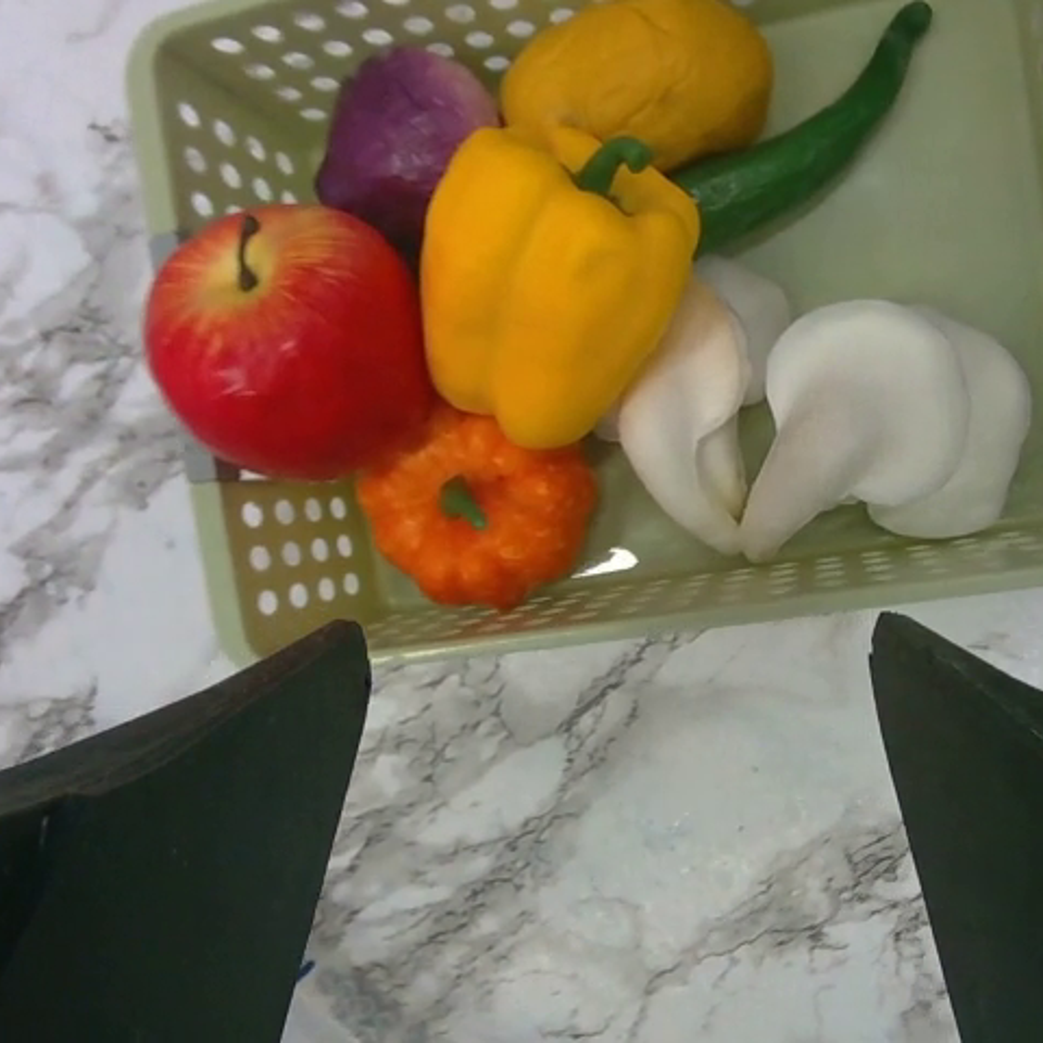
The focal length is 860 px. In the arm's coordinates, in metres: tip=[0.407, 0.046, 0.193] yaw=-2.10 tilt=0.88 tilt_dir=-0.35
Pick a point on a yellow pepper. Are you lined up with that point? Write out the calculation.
Yellow pepper: pixel (555, 266)
Going straight down, the gripper lands at: (714, 583)
Error right in the picture ≈ -0.032 m
Error up in the picture ≈ 0.085 m
Picture right, in the arm's axes = (cos(yaw), sin(yaw)) = (cos(-2.10), sin(-2.10)) = (-0.505, -0.863)
Picture up, in the arm's axes = (-sin(yaw), cos(yaw)) = (0.863, -0.505)
Move = error right × picture right + error up × picture up = -0.032 × (-0.505, -0.863) + 0.085 × (0.863, -0.505) = (0.090, -0.015) m
Goal = tip + move = (0.407, 0.046) + (0.090, -0.015) = (0.497, 0.031) m
Distance to move = √(0.090² + (-0.015)²) = 0.091 m
Lined up (within 0.02 m)? 0.091 ≥ 0.02, so no
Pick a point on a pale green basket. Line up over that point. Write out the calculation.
Pale green basket: pixel (976, 207)
Going straight down, the gripper lands at: (714, 583)
Error right in the picture ≈ 0.086 m
Error up in the picture ≈ 0.128 m
Picture right, in the arm's axes = (cos(yaw), sin(yaw)) = (cos(-2.10), sin(-2.10)) = (-0.505, -0.863)
Picture up, in the arm's axes = (-sin(yaw), cos(yaw)) = (0.863, -0.505)
Move = error right × picture right + error up × picture up = 0.086 × (-0.505, -0.863) + 0.128 × (0.863, -0.505) = (0.067, -0.139) m
Goal = tip + move = (0.407, 0.046) + (0.067, -0.139) = (0.474, -0.093) m
Distance to move = √(0.067² + (-0.139)²) = 0.154 m
Lined up before moving (within 0.02 m)? 0.154 ≥ 0.02, so no
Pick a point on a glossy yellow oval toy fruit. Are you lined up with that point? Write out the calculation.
Glossy yellow oval toy fruit: pixel (672, 74)
Going straight down, the gripper lands at: (714, 583)
Error right in the picture ≈ -0.010 m
Error up in the picture ≈ 0.153 m
Picture right, in the arm's axes = (cos(yaw), sin(yaw)) = (cos(-2.10), sin(-2.10)) = (-0.505, -0.863)
Picture up, in the arm's axes = (-sin(yaw), cos(yaw)) = (0.863, -0.505)
Move = error right × picture right + error up × picture up = -0.010 × (-0.505, -0.863) + 0.153 × (0.863, -0.505) = (0.137, -0.069) m
Goal = tip + move = (0.407, 0.046) + (0.137, -0.069) = (0.544, -0.023) m
Distance to move = √(0.137² + (-0.069)²) = 0.153 m
Lined up (within 0.02 m)? 0.153 ≥ 0.02, so no
